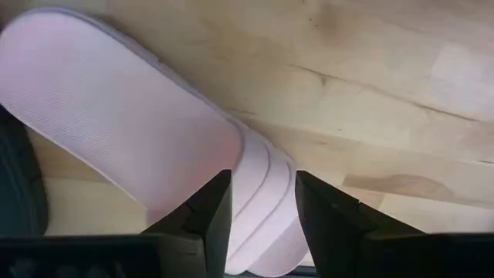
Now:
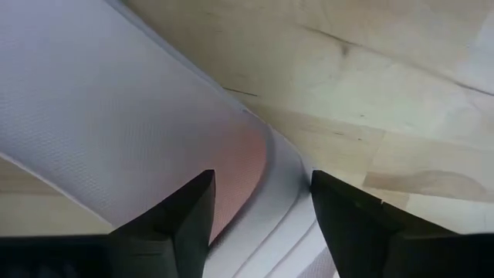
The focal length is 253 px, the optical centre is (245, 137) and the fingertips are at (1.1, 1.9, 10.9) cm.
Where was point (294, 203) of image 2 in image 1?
[282, 198]
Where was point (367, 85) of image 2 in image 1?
[343, 106]
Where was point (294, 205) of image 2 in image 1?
[282, 200]
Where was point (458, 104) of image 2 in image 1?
[421, 121]
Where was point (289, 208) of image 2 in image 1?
[278, 202]
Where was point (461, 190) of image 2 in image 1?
[429, 191]
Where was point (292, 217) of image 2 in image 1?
[280, 209]
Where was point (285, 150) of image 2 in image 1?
[275, 155]
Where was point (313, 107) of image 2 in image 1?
[299, 122]
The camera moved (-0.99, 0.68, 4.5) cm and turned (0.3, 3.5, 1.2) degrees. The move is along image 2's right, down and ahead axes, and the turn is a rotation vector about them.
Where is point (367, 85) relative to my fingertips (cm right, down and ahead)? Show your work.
In image 1: (343, 106)
Lens distortion: small
Corrected for the turn = (343, 106) rotated by (-0.3, -3.5, -1.2) degrees = (325, 106)
Parallax in x = 325 - 367 = -42 px
Pixels from centre = 325 - 245 = 80 px
Depth = (focal length * move right - pixels from centre * move ahead) / parallax = (253 * (-0.99) - 80 * 4.5) / (-42) = (-250.47 - 360) / (-42) = -610.47 / (-42) = 14.5 cm
Right of the camera = (x - centre x) * depth / focal length = (367 - 245) * 14.5 / 253 = 7.0 cm
Down from the camera = (y - centre y) * depth / focal length = (85 - 137) * 14.5 / 253 = -3.0 cm
Offset = (right, down, depth) - fingertips = (7.0, -3.0, 14.5) - (1.1, 1.9, 10.9) = (5.9, -4.9, 3.6) cm
Between the fingers? no
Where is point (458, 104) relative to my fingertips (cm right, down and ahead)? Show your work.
In image 1: (421, 121)
Lens distortion: small
Corrected for the turn = (421, 121) rotated by (-0.3, -3.5, -1.2) degrees = (399, 120)
Parallax in x = 399 - 458 = -59 px
Pixels from centre = 399 - 245 = 154 px
Depth = (focal length * move right - pixels from centre * move ahead) / parallax = (253 * (-0.99) - 154 * 4.5) / (-59) = (-250.47 - 693) / (-59) = -943.47 / (-59) = 16.0 cm
Right of the camera = (x - centre x) * depth / focal length = (458 - 245) * 16.0 / 253 = 13.5 cm
Down from the camera = (y - centre y) * depth / focal length = (104 - 137) * 16.0 / 253 = -2.1 cm
Offset = (right, down, depth) - fingertips = (13.5, -2.1, 16.0) - (1.1, 1.9, 10.9) = (12.4, -4.0, 5.1) cm
Between the fingers? no
